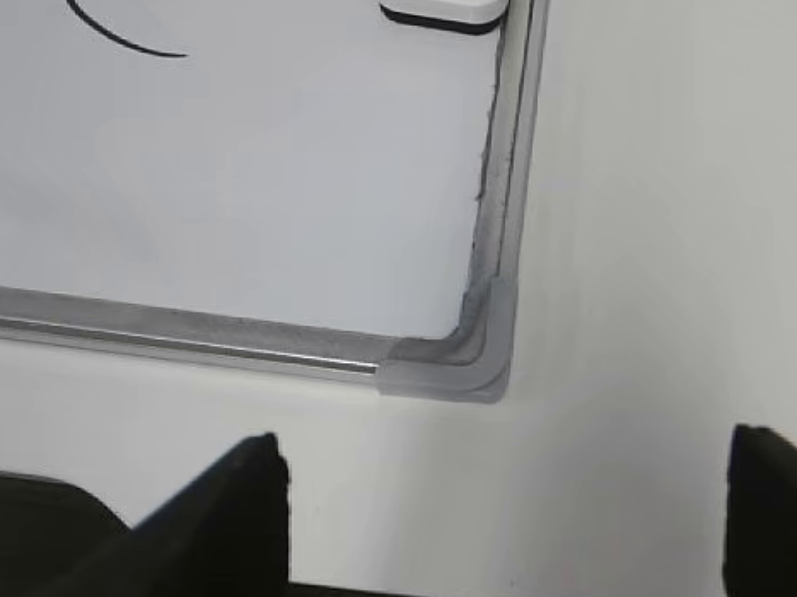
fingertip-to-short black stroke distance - 341 mm
